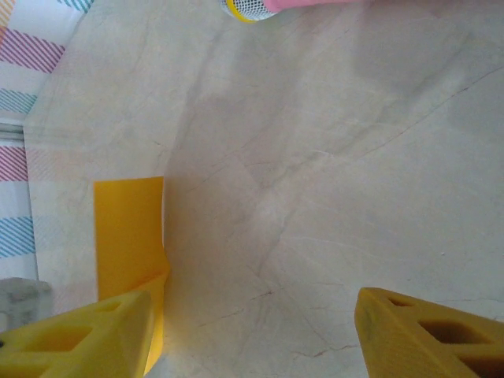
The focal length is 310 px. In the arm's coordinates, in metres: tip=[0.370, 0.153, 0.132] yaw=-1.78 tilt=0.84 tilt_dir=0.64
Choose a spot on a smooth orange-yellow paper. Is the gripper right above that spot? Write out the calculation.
Smooth orange-yellow paper: at (131, 261)
Where the gripper would land: (381, 256)
Error right in the image: about -0.211 m
Error up in the image: about -0.019 m
Image right, in the arm's axes = (cos(yaw), sin(yaw)) = (cos(-1.78), sin(-1.78)) = (-0.208, -0.978)
Image up, in the arm's axes = (-sin(yaw), cos(yaw)) = (0.978, -0.208)
Move = error right * image right + error up * image up = -0.211 * (-0.208, -0.978) + (-0.019) * (0.978, -0.208) = (0.025, 0.210) m
New position = tip + move = (0.370, 0.153) + (0.025, 0.210) = (0.395, 0.363) m
Length of the move = sqrt(0.025^2 + 0.210^2) = 0.211 m
Lined up (within 0.02 m)? 0.211 >= 0.02, so no
